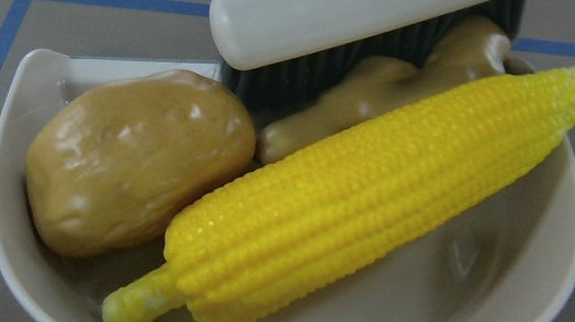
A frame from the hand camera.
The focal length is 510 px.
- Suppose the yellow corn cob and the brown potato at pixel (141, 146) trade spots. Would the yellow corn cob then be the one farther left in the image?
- yes
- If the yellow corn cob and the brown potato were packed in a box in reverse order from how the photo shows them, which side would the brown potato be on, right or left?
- right
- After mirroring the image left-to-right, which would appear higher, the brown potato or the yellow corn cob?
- the brown potato
